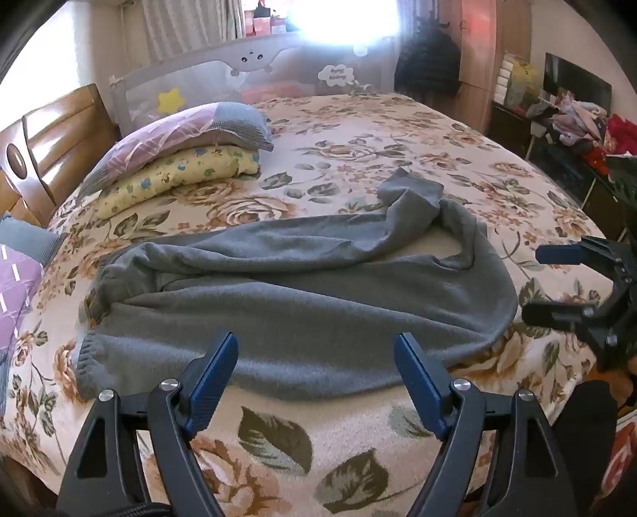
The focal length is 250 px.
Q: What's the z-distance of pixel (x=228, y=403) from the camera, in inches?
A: It's 9 in away.
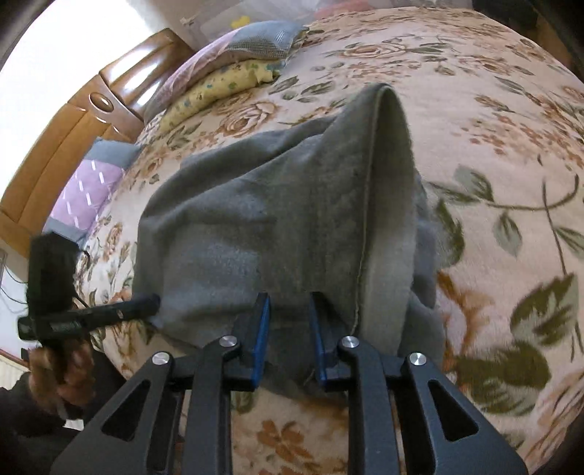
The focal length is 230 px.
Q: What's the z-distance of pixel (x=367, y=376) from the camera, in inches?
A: It's 2 in away.
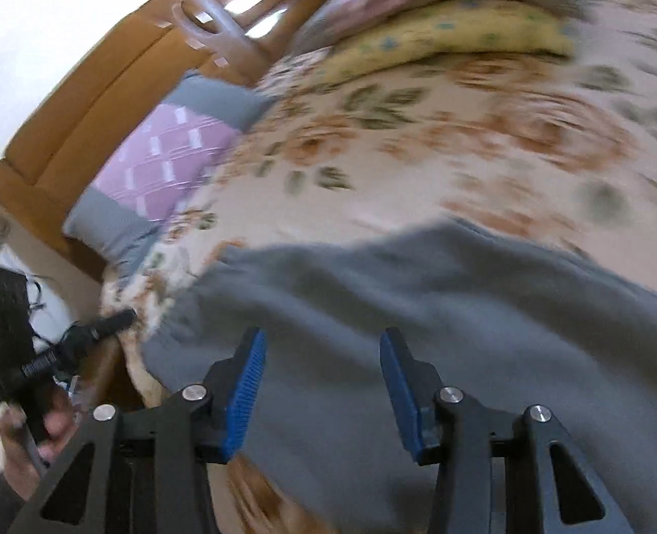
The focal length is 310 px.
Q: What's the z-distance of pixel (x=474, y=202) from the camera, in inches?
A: It's 10 in away.
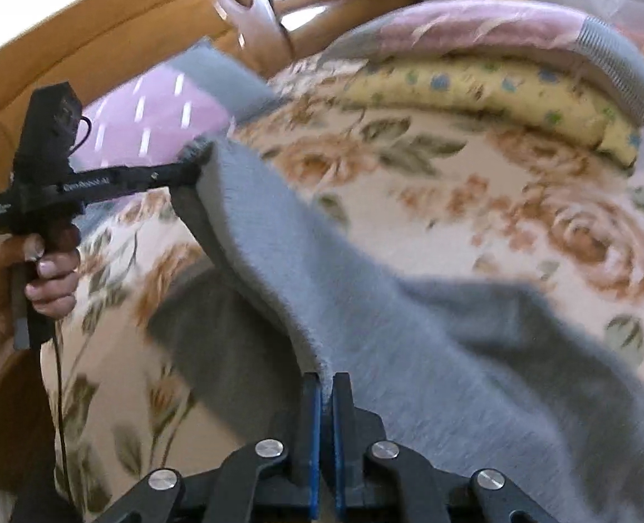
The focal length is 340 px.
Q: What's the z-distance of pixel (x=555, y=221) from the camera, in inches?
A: It's 11 in away.
